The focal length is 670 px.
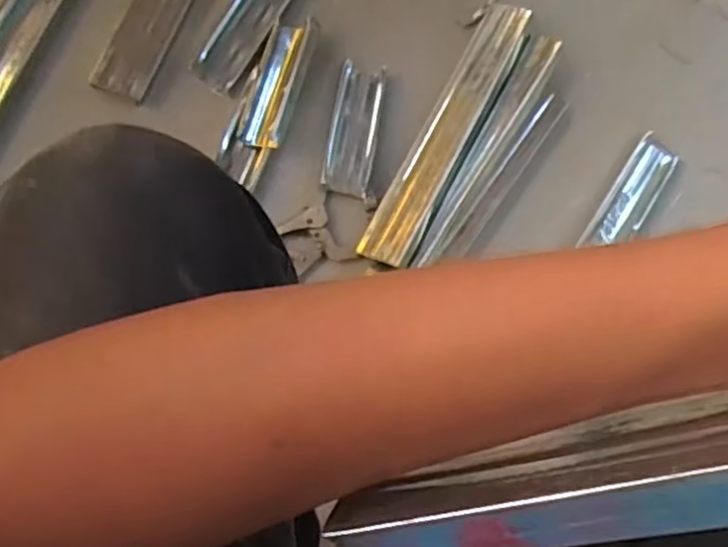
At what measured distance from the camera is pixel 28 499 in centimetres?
17.2

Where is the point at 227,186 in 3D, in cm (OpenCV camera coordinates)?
(-5.5, -3.6, 28.2)

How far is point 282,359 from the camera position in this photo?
0.17 metres

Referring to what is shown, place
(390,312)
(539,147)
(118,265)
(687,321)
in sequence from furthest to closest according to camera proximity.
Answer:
(539,147), (118,265), (390,312), (687,321)

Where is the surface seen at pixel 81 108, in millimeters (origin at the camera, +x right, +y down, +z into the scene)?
(-266, -156, 666)

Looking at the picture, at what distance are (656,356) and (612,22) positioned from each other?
0.67 m

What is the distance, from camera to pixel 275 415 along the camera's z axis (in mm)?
164

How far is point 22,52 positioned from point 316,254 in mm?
333

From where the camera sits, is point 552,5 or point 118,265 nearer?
point 118,265

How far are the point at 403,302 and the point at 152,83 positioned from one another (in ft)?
1.92

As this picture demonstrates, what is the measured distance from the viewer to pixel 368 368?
16.0 centimetres

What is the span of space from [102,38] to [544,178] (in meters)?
0.46

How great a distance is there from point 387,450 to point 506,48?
606 millimetres

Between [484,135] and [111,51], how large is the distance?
372mm

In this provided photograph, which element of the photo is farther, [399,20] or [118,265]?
[399,20]

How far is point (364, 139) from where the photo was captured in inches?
26.65

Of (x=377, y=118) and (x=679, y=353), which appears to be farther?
(x=377, y=118)

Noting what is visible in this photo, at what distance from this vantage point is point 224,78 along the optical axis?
0.68m

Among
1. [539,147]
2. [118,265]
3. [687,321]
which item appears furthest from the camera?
[539,147]

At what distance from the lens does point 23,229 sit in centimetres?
25.0

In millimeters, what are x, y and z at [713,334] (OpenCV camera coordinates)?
(76, 13, 139)

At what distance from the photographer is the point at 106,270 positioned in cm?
25.0

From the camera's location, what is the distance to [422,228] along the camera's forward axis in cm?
65.5
